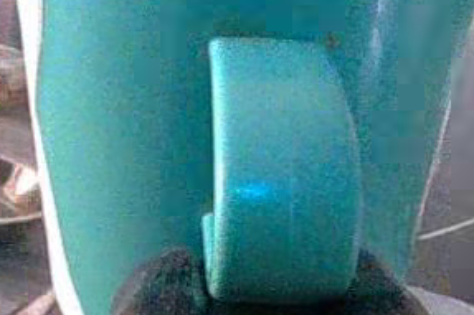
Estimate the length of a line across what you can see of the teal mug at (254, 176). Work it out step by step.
Actual span ≈ 6.7 cm
Endpoints: (41, 165), (425, 186)
Span in the image = √((425 - 41)² + (186 - 165)²) = 385 px
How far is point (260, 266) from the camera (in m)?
0.071
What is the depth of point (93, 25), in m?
0.092
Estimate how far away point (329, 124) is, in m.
0.073
